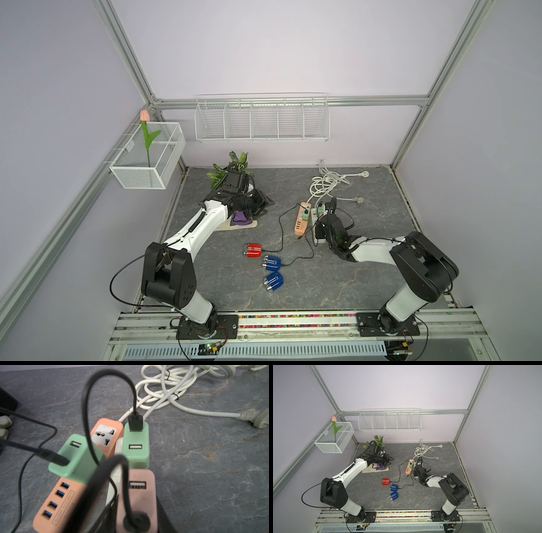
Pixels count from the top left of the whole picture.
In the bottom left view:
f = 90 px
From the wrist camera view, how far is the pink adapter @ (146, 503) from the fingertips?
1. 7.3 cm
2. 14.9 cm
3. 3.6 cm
3.
